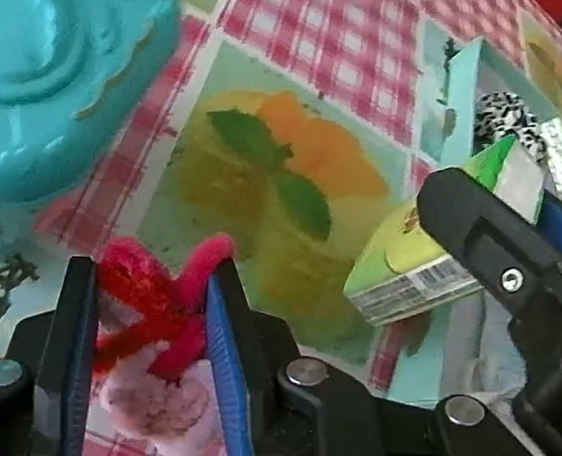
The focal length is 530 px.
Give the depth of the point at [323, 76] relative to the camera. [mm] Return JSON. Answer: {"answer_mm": 260}
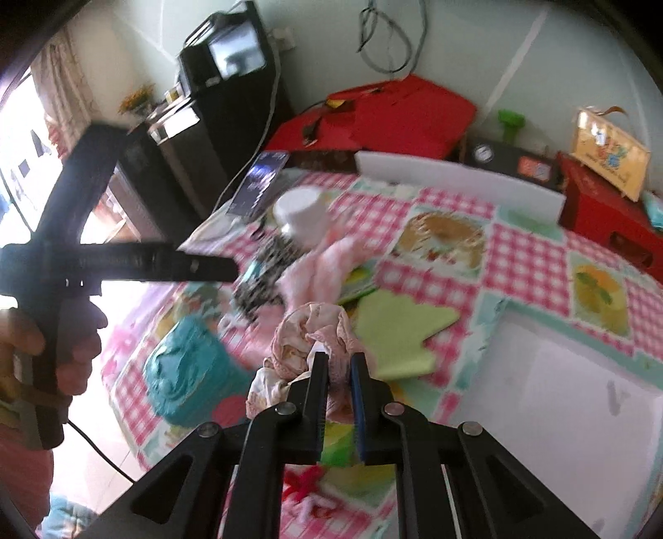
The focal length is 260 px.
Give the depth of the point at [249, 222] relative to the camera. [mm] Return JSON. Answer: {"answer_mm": 426}
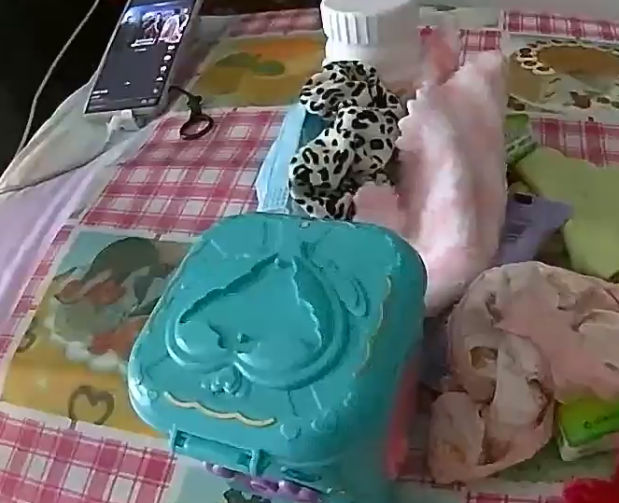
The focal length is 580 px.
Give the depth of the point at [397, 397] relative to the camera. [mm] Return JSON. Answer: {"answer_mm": 155}
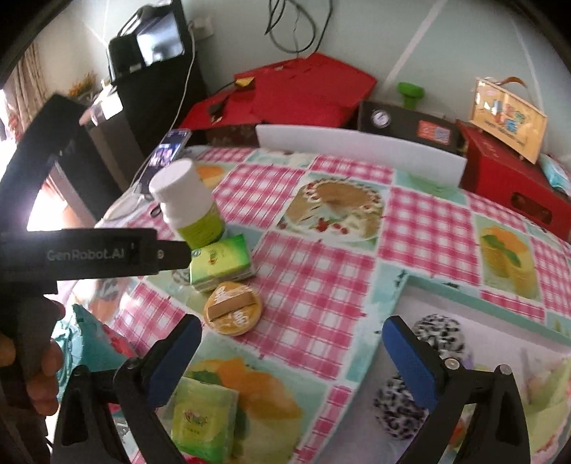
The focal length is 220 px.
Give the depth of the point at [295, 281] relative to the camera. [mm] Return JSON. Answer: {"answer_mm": 202}
